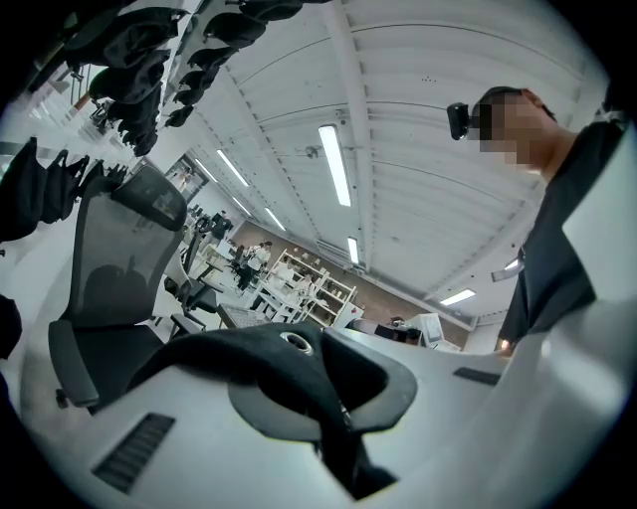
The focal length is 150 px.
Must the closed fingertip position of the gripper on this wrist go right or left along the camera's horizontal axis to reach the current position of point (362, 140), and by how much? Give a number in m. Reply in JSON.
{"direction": "right", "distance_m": 0.511}

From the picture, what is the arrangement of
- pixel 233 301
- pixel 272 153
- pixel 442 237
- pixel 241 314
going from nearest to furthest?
pixel 241 314, pixel 442 237, pixel 272 153, pixel 233 301

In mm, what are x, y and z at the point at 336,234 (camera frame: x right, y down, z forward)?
(569, -612, 4382)

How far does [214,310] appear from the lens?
4.235 feet

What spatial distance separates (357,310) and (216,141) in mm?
6308

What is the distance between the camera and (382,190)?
212.2 cm

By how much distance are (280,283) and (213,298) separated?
1797 millimetres

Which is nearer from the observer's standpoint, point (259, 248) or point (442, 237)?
point (442, 237)

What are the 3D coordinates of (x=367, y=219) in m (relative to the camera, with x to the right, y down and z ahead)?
(0.946, -0.674, 2.712)

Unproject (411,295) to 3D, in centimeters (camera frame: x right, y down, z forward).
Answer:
(285.2, 125.1, 404.5)

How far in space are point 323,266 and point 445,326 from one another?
13.936 feet

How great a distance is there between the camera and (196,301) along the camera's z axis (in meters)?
1.132

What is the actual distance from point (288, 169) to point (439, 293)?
16.042ft

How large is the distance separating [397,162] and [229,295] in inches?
164.46

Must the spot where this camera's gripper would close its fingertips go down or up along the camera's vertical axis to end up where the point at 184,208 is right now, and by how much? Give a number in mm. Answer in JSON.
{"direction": "up", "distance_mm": 272}

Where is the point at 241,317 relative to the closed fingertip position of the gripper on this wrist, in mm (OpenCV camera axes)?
(-628, 460, 982)

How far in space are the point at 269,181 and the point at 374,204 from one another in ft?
9.518

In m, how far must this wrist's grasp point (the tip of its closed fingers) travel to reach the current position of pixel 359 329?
0.179

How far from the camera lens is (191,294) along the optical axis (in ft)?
3.752

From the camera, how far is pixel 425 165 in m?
1.376

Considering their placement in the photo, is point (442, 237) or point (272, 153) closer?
point (442, 237)

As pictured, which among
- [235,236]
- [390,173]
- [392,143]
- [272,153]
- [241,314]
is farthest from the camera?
[235,236]

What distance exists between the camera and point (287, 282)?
132.08 inches

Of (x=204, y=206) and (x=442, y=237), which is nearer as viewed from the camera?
(x=442, y=237)

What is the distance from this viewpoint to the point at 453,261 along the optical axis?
233.8 cm

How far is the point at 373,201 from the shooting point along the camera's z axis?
2.430 m

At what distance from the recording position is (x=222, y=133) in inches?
110.11
